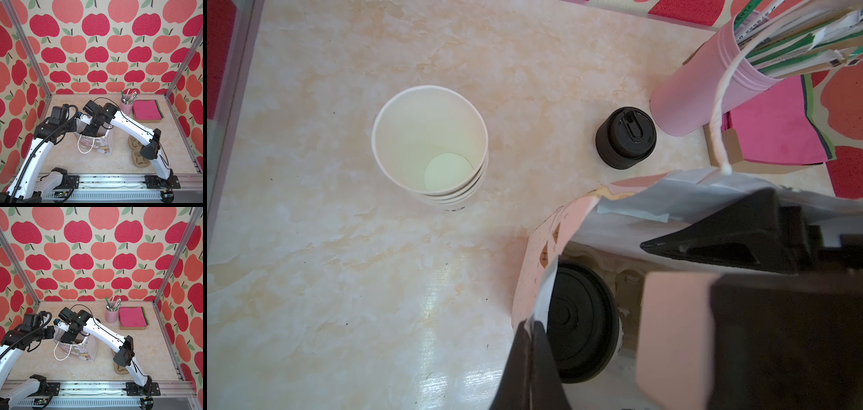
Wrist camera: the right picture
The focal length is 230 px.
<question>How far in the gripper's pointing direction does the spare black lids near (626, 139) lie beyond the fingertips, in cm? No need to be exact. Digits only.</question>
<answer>30</answer>
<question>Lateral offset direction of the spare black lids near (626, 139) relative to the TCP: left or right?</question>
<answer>right</answer>
